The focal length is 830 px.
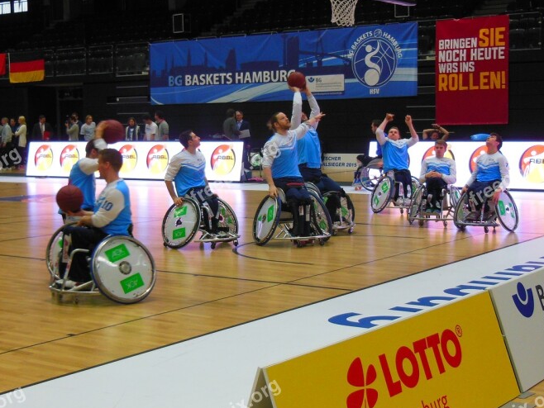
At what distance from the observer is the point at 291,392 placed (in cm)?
324

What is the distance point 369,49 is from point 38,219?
1117 centimetres

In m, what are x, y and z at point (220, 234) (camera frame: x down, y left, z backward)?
(0.40, 0.66, -10.72)

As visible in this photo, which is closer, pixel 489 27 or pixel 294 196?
pixel 294 196

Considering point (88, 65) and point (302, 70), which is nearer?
point (302, 70)

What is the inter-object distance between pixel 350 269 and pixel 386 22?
14.4 meters

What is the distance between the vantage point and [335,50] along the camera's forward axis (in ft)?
73.9

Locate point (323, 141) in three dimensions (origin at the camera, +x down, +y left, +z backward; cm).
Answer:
(-181, -150, -2419)

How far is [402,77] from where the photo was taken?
853 inches

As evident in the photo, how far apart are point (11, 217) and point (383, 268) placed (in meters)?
7.77

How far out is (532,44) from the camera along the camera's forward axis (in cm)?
2010

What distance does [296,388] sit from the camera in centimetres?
327

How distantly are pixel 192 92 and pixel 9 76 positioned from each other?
8516mm

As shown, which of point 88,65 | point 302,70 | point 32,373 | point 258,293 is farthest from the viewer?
point 88,65

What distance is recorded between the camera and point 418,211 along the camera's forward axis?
12.9 m

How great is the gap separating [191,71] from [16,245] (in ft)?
50.0

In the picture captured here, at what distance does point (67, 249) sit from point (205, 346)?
2.11 metres

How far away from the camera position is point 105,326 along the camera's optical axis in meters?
6.44

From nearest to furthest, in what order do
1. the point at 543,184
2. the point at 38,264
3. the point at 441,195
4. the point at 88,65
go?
the point at 38,264
the point at 441,195
the point at 543,184
the point at 88,65

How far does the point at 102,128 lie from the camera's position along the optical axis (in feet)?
25.8

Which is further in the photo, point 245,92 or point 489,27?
point 245,92

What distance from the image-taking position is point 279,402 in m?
3.18

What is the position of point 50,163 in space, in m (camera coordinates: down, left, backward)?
(-1.14, 6.30, -23.57)
